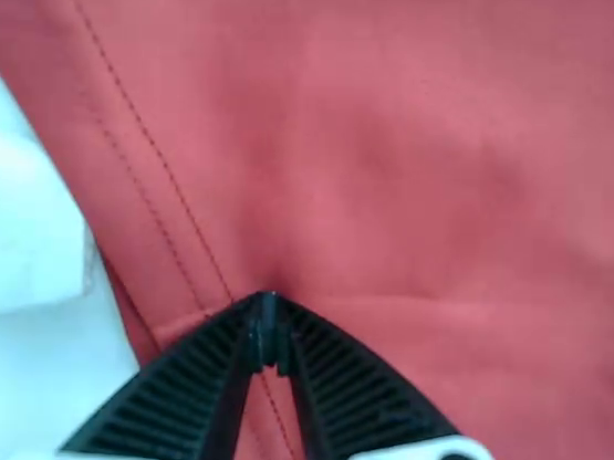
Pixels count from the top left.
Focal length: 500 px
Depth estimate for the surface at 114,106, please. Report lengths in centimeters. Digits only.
11.1
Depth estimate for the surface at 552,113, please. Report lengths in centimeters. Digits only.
13.1
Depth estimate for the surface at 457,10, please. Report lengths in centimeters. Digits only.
12.2
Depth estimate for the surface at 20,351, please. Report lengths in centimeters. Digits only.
12.2
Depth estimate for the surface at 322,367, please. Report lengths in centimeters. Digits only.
10.0
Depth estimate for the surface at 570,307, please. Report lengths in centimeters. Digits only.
14.6
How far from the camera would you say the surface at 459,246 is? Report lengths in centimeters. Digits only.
13.6
